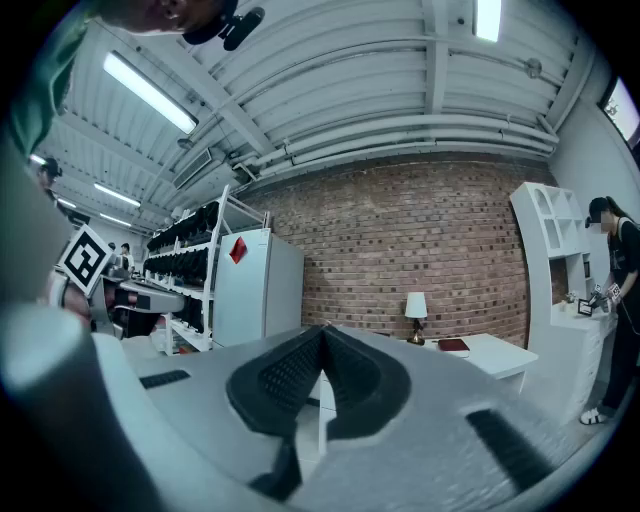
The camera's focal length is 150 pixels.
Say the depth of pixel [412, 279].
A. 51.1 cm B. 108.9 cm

B.

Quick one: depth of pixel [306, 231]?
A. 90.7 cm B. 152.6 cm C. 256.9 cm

B.

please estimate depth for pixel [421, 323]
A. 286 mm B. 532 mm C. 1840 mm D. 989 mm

D.

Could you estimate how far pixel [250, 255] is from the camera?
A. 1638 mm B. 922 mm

B.

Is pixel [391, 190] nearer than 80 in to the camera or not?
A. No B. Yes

B.

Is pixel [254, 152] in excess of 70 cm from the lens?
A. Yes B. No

A.

